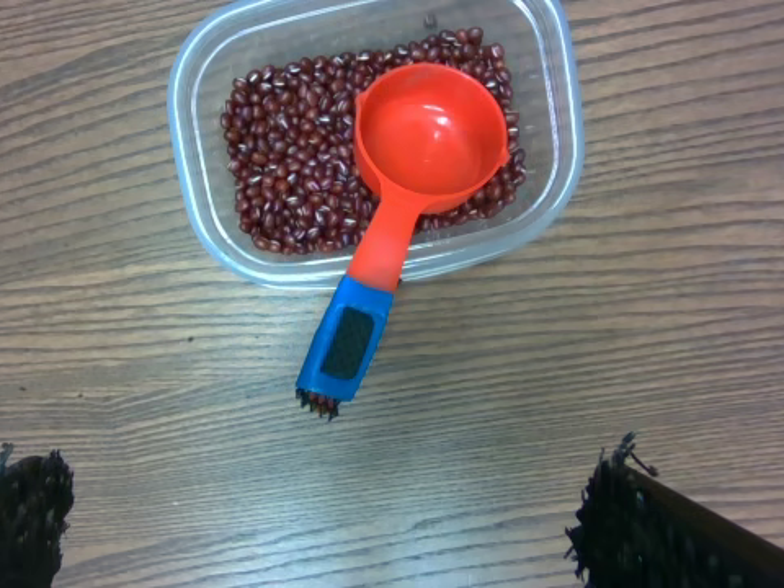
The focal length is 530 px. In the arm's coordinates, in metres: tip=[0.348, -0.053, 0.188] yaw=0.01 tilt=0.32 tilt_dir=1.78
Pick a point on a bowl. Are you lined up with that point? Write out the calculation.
Bowl: pixel (258, 33)
Going straight down, the gripper lands at: (351, 350)
Gap right in the image ~ -0.040 m
Gap up in the image ~ 0.125 m
Image right, in the arm's axes = (cos(yaw), sin(yaw)) = (cos(0.01), sin(0.01)) = (1.000, 0.010)
Image up, in the arm's axes = (-sin(yaw), cos(yaw)) = (-0.010, 1.000)
Move = gap right * image right + gap up * image up = -0.040 * (1.000, 0.010) + 0.125 * (-0.010, 1.000) = (-0.041, 0.125) m
Target = tip + move = (0.348, -0.053) + (-0.041, 0.125) = (0.307, 0.072) m
Length of the move = sqrt((-0.041)**2 + 0.125**2) = 0.132 m
Lined up (within 0.02 m)? 0.132 >= 0.02, so no
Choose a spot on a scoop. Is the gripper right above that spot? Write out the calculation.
Scoop: pixel (428, 121)
Going straight down, the gripper lands at: (351, 350)
Gap right in the image ~ 0.032 m
Gap up in the image ~ 0.094 m
Image right, in the arm's axes = (cos(yaw), sin(yaw)) = (cos(0.01), sin(0.01)) = (1.000, 0.010)
Image up, in the arm's axes = (-sin(yaw), cos(yaw)) = (-0.010, 1.000)
Move = gap right * image right + gap up * image up = 0.032 * (1.000, 0.010) + 0.094 * (-0.010, 1.000) = (0.031, 0.094) m
Target = tip + move = (0.348, -0.053) + (0.031, 0.094) = (0.379, 0.041) m
Length of the move = sqrt(0.031**2 + 0.094**2) = 0.099 m
Lined up (within 0.02 m)? 0.099 >= 0.02, so no
